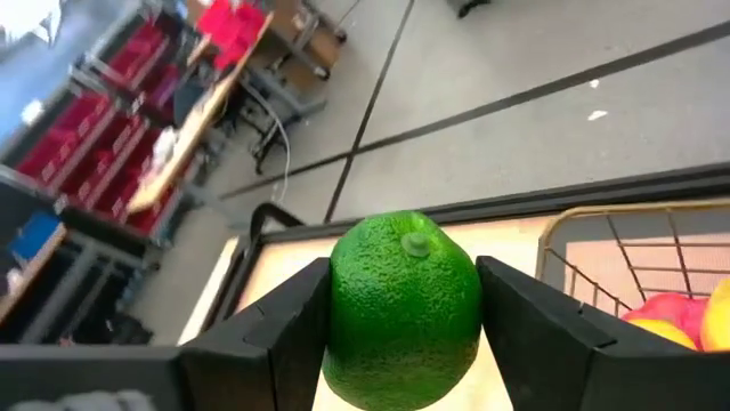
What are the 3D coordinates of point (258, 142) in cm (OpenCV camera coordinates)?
(-103.0, -62.1, 350.3)

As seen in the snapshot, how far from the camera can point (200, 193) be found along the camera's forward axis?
2.803 metres

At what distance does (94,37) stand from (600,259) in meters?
5.376

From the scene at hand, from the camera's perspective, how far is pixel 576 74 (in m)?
1.543

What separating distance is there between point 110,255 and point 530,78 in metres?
4.124

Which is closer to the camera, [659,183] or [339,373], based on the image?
[339,373]

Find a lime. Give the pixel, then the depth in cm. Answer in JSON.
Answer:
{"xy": [405, 308], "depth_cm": 8.8}

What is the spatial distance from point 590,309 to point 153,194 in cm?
266.3

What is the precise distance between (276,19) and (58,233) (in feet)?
9.411

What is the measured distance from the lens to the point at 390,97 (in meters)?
2.533

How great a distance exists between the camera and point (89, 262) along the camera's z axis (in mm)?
3615

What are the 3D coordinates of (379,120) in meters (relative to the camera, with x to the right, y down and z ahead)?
(0.085, -0.585, 2.480)

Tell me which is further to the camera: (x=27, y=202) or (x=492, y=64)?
(x=27, y=202)

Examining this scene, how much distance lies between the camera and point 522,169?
1478 millimetres

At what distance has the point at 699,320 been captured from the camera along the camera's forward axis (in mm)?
196

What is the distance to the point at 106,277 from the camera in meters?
3.720

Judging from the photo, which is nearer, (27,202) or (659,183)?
(659,183)

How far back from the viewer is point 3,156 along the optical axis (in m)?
3.368
